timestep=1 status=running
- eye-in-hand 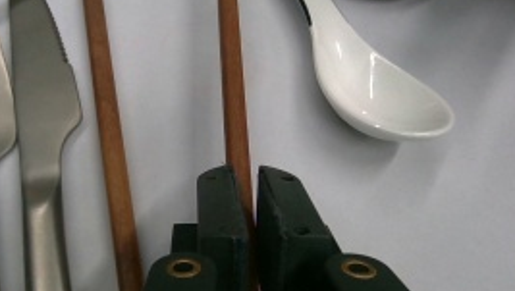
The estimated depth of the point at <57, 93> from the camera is 0.139 m.
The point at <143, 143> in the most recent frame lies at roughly 0.140 m from the camera.
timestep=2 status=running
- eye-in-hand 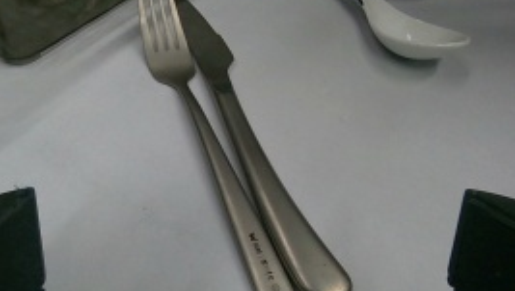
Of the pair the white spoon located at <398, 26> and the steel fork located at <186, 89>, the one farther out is the white spoon.
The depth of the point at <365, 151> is 0.199 m.
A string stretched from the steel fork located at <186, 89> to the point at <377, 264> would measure 0.117 m.
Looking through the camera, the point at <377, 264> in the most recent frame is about 0.157 m away.
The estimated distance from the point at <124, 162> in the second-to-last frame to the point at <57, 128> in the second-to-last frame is 0.026 m.
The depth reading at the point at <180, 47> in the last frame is 0.229 m.
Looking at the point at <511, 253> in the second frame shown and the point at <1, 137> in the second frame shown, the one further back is the point at <1, 137> in the second frame shown.
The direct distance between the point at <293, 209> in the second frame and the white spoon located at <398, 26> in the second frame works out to 0.149 m.
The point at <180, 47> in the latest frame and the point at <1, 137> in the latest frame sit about 0.103 m from each other.
